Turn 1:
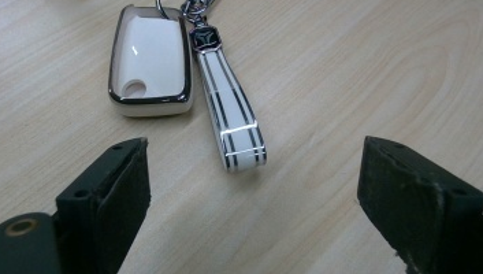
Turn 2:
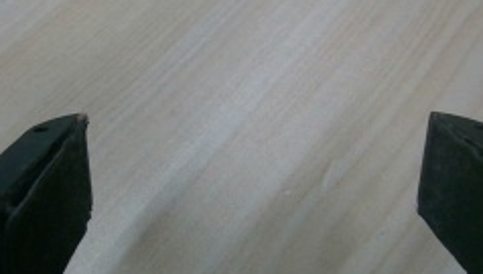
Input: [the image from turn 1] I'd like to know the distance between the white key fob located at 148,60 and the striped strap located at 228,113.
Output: The direct distance between the white key fob located at 148,60 and the striped strap located at 228,113 works out to 5.2 centimetres.
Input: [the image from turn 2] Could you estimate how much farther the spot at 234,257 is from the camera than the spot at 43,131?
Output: The camera's distance to the spot at 234,257 is greater than its distance to the spot at 43,131 by 3.8 centimetres.
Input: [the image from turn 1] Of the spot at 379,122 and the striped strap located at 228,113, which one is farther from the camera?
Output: Of the two, the striped strap located at 228,113 and the spot at 379,122, the farther is the spot at 379,122.
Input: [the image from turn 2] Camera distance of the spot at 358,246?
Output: The distance from the camera to the spot at 358,246 comes out to 12.5 centimetres.
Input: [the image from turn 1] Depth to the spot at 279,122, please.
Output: The depth of the spot at 279,122 is 15.4 centimetres.
